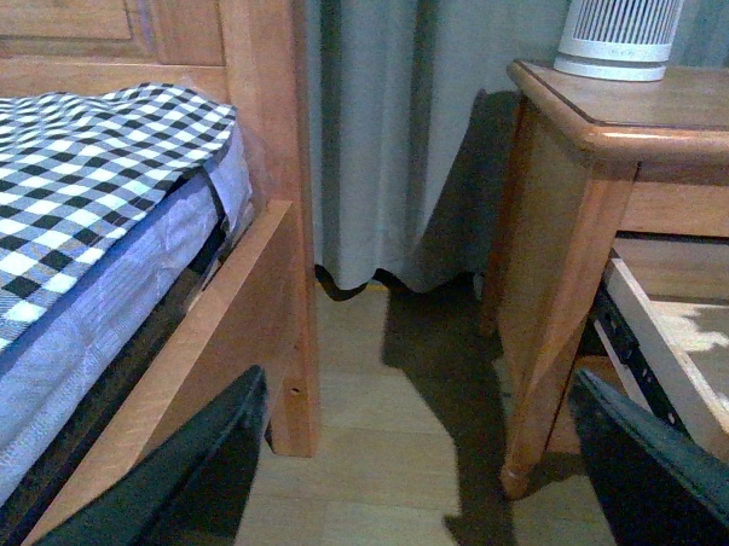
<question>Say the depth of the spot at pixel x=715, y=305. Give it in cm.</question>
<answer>45 centimeters</answer>
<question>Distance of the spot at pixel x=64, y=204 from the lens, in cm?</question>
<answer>24 centimeters</answer>
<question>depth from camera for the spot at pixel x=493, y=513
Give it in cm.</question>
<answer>61 centimeters</answer>
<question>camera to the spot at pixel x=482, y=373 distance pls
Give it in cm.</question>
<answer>84 centimeters</answer>
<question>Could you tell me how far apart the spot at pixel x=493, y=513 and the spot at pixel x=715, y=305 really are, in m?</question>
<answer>0.36 meters</answer>
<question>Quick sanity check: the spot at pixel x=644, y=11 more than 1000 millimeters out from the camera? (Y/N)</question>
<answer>N</answer>
